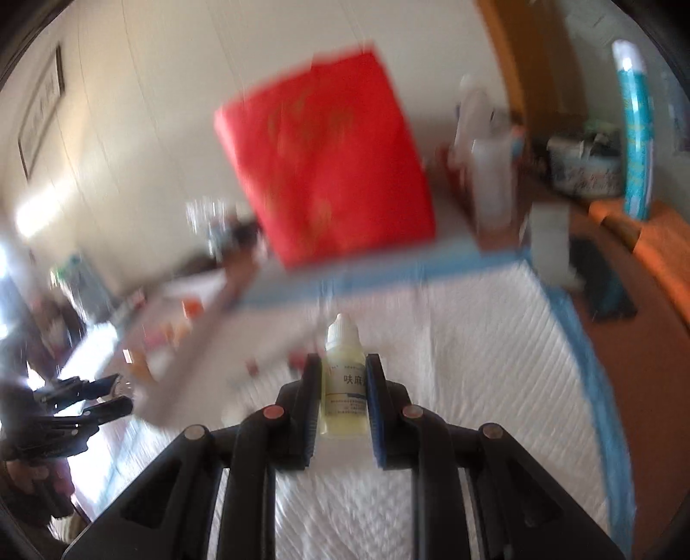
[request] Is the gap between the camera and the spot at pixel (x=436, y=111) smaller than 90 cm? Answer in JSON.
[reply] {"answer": true}
